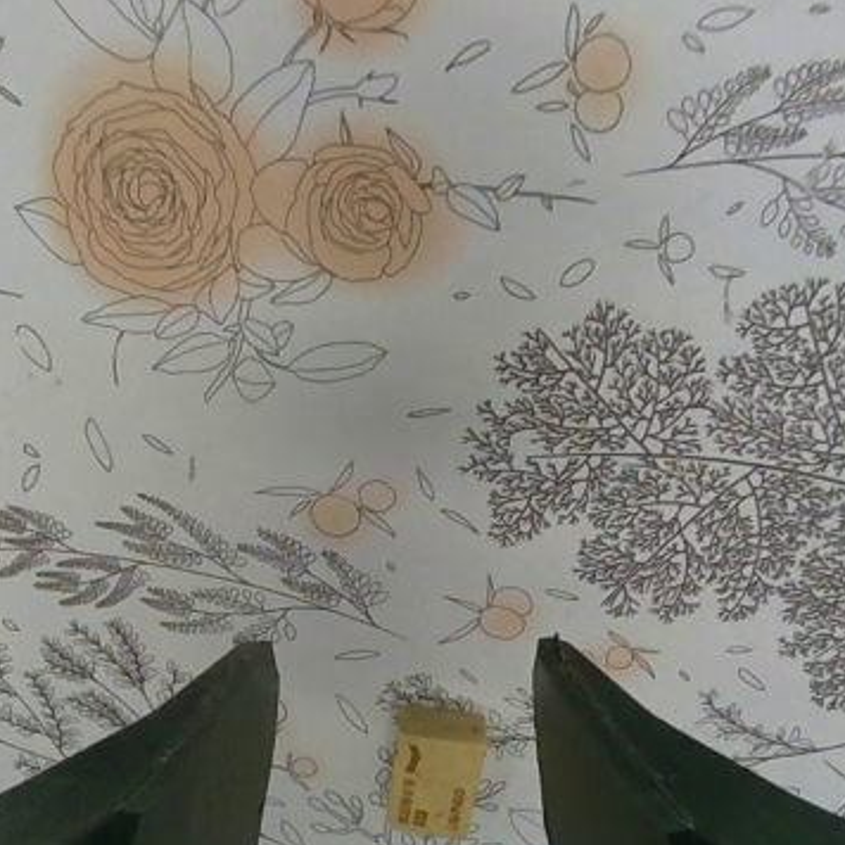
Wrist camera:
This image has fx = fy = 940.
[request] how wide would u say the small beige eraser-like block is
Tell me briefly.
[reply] It's about 2.1 cm across.
